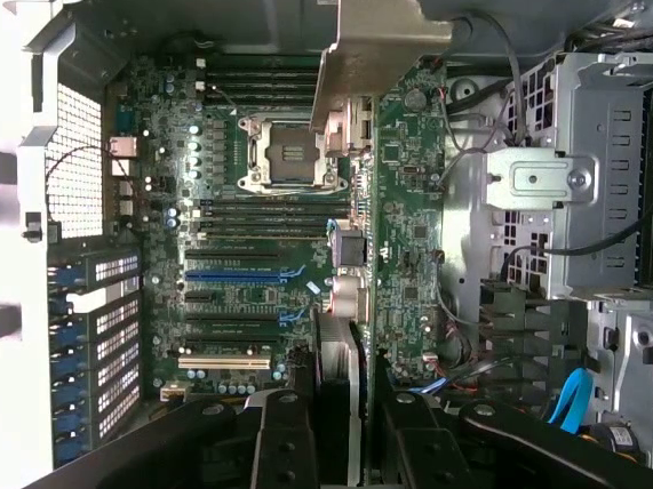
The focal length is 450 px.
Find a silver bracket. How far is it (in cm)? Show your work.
Position in the image: (533, 178)
Edge pixels: (487, 179), (594, 179)
Span in pixels = 594 - 487 = 107 px
Physical span: about 8.5 cm
Depth = focal length * physical span / span in pixels = 450 * 8.5 / 107 = 35.7 cm
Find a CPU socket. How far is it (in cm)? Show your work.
Position in the image: (286, 161)
Edge pixels: (292, 113), (292, 193)
Span in pixels = 193 - 113 = 80 px
Physical span: about 7.4 cm
Depth = focal length * physical span / span in pixels = 450 * 7.4 / 80 = 41.6 cm
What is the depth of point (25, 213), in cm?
27.7
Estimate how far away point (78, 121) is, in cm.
34.4
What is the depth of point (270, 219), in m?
0.424
